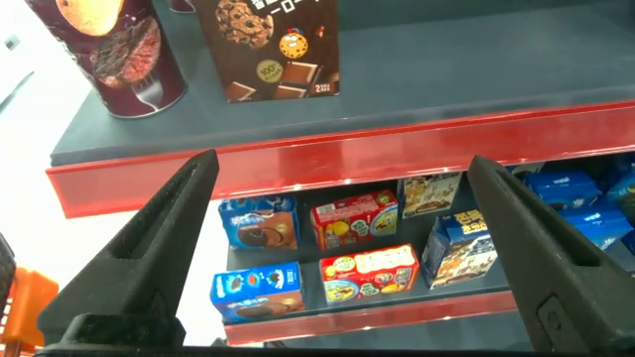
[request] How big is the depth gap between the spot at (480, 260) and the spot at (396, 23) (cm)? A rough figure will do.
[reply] The spot at (480, 260) is 18 cm farther back.
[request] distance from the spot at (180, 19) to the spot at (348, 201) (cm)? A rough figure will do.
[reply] That's roughly 37 cm.
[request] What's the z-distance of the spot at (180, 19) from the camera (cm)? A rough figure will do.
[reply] Its depth is about 35 cm.
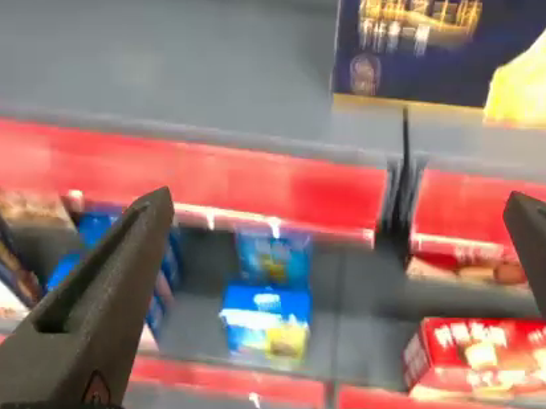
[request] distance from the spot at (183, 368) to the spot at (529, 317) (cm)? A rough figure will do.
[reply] That's roughly 49 cm.
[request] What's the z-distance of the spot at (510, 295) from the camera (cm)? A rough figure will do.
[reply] Its depth is about 61 cm.
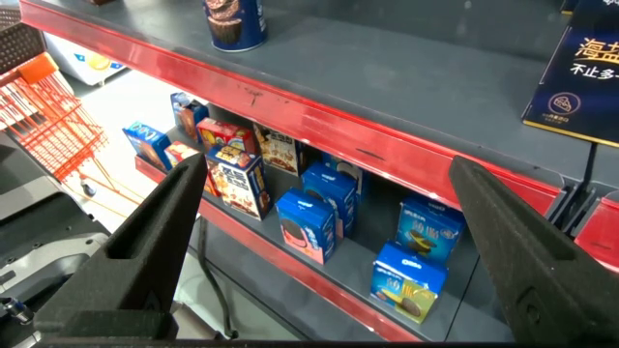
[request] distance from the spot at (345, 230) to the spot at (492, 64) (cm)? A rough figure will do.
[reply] That's roughly 40 cm.
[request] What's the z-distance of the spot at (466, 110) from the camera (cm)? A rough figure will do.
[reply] Its depth is about 26 cm.
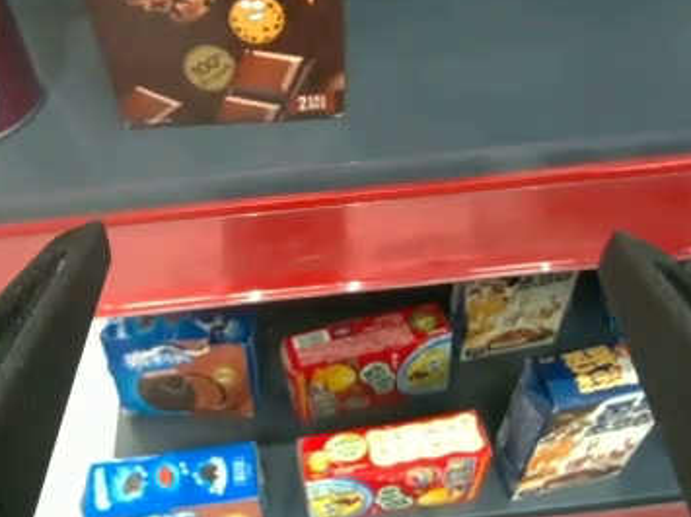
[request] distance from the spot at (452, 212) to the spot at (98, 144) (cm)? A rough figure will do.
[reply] That's roughly 14 cm.
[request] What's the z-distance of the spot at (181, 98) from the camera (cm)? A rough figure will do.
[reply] Its depth is about 24 cm.
